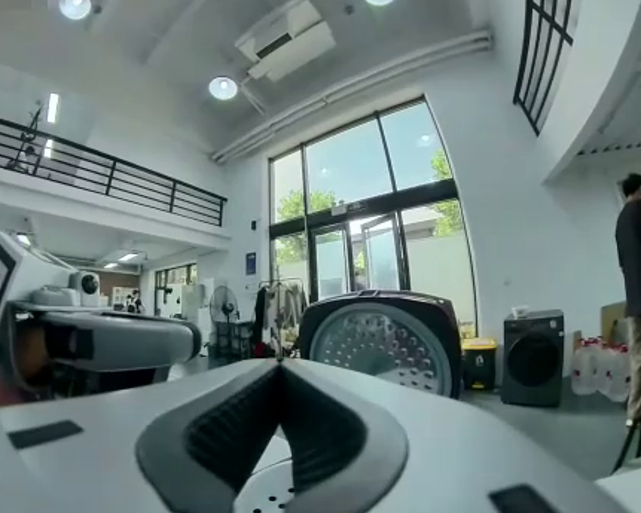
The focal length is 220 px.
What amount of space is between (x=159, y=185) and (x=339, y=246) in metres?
3.718

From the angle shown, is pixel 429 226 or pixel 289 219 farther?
pixel 289 219

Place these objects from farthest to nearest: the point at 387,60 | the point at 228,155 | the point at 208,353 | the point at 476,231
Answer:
the point at 228,155 > the point at 208,353 > the point at 387,60 > the point at 476,231

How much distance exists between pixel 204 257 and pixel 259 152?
9.901 ft

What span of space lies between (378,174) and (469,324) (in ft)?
8.945

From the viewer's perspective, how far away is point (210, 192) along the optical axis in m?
4.788

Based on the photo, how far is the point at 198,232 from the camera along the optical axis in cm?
419.2

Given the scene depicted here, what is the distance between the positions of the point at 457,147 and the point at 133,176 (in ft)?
17.941

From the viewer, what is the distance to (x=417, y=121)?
3507mm

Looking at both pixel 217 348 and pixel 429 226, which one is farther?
pixel 217 348

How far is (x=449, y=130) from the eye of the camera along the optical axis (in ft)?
9.906

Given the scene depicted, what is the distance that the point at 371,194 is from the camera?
3785mm

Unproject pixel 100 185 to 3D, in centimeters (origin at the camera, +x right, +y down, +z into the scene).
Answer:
(-370.0, -123.4, 263.5)

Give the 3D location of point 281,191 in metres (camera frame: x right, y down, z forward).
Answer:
(-0.838, -1.458, 4.800)

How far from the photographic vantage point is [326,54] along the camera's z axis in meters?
3.481

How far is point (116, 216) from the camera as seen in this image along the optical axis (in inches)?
106.81

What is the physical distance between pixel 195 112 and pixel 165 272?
4762 millimetres

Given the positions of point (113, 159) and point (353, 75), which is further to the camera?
point (353, 75)

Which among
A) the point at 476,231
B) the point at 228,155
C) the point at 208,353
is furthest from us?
the point at 228,155

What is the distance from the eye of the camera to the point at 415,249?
337.3 centimetres

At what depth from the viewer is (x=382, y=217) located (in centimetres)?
364.3

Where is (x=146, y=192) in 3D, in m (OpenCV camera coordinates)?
(-3.345, -1.259, 3.481)

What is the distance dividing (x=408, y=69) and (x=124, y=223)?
5.418 metres
